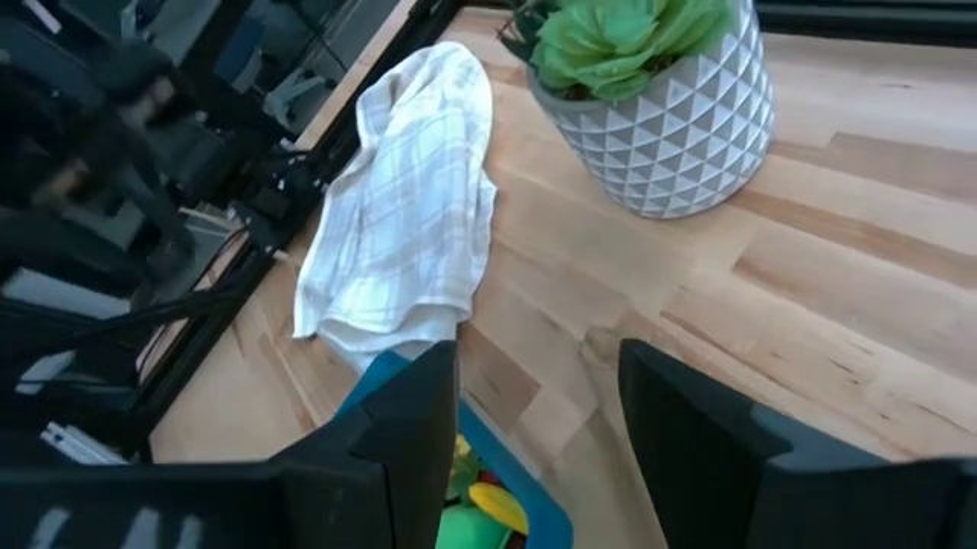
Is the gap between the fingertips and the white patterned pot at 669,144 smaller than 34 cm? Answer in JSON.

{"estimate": true}

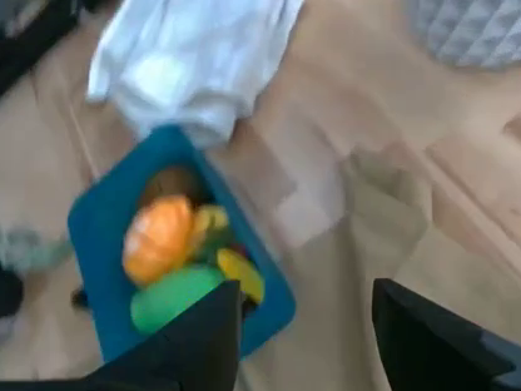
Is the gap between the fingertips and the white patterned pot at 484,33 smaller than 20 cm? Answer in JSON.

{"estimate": false}

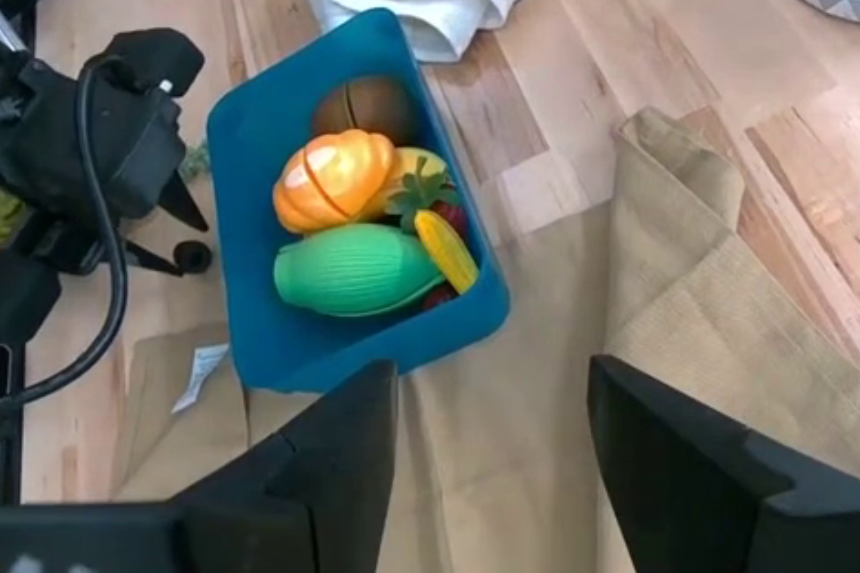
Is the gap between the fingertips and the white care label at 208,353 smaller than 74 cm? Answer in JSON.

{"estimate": true}

